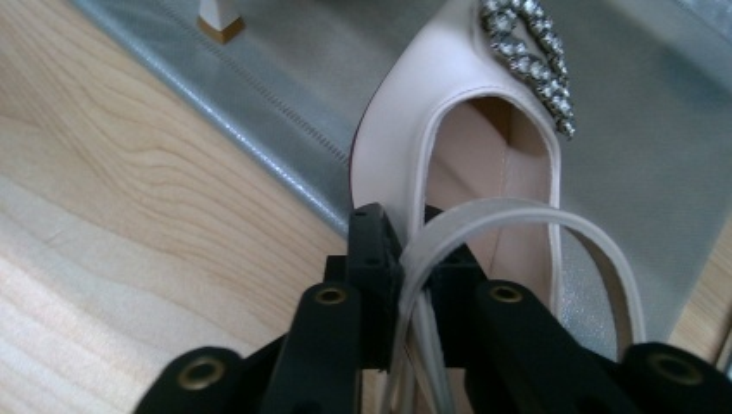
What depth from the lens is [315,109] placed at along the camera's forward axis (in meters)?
0.175

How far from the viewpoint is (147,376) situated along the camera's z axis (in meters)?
0.136

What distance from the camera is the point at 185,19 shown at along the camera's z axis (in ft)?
0.573

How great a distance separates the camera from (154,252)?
0.148 metres

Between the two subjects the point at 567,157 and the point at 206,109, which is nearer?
the point at 206,109

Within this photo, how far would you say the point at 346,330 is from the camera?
6.1 cm

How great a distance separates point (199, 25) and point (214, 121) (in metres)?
0.050

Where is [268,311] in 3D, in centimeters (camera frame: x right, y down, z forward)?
(-3.9, 4.2, 14.9)

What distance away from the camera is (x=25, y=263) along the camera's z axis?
0.456 ft

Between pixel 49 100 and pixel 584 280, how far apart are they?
0.249 meters

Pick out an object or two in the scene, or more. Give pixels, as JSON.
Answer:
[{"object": "pale heeled shoe", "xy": [406, 130]}]

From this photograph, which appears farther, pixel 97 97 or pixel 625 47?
pixel 625 47

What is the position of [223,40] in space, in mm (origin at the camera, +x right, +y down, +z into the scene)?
(-66, -77, 173)

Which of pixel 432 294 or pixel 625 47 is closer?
pixel 432 294

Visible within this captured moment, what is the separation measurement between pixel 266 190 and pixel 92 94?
3.37 inches

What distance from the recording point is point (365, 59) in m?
0.187

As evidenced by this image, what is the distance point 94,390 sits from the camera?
132 millimetres

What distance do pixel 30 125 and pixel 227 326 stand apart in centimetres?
11.6
